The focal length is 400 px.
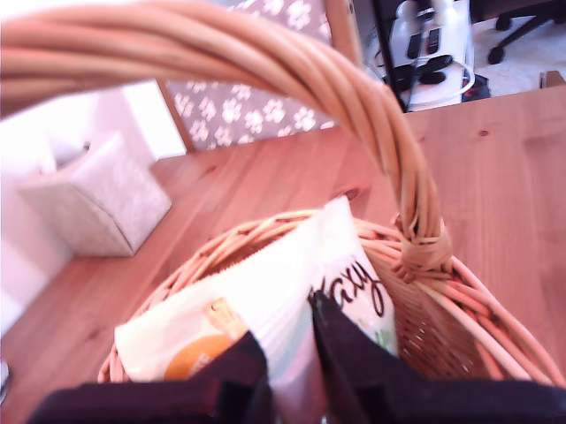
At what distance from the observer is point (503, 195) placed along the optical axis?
0.34m

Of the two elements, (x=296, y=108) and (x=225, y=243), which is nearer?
(x=225, y=243)

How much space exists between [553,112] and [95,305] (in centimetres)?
52.9

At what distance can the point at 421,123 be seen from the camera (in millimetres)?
475

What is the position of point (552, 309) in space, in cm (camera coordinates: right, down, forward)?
(16.9, 6.0, 25.8)

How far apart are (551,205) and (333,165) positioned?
0.23 metres

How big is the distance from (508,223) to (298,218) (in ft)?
0.64

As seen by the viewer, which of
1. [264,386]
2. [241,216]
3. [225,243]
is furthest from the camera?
[241,216]

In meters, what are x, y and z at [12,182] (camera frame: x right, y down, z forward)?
(-0.349, -0.044, 0.507)

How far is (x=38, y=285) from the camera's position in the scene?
0.53 m

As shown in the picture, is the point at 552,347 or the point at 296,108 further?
the point at 296,108

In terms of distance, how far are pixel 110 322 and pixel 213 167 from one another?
271 mm

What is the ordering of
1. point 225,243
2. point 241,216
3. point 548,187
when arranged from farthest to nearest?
point 241,216 → point 548,187 → point 225,243

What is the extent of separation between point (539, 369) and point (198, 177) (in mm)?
524

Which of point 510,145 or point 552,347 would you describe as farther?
point 510,145

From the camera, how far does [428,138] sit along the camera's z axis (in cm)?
44.8

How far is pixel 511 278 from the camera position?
0.936 feet

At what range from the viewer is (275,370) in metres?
0.09

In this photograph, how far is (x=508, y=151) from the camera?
0.38m

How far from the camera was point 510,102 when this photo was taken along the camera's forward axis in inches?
17.31

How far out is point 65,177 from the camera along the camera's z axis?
0.44 m

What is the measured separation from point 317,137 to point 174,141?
28.5 cm

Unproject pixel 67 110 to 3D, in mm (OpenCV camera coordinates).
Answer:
(-318, -152, 577)
